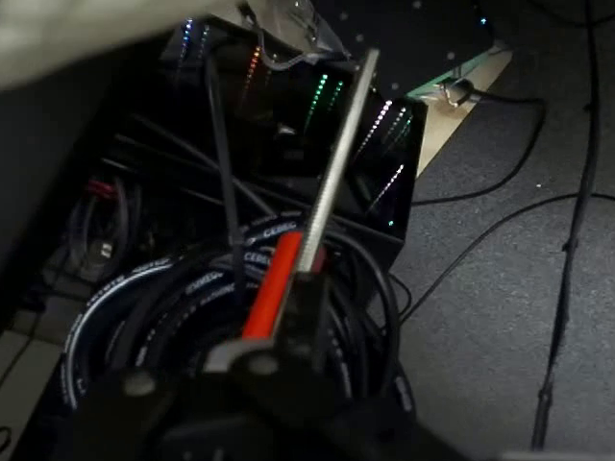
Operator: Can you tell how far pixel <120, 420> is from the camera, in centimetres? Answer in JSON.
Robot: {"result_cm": 10}
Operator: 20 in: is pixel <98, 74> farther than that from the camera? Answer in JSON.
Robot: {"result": false}
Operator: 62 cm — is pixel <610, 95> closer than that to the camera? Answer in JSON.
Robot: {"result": false}
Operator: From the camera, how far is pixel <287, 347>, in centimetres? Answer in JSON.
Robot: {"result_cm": 13}
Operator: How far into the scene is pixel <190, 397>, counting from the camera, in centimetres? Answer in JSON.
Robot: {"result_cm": 12}
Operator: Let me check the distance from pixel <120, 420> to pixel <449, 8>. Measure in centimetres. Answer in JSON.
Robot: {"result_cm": 59}
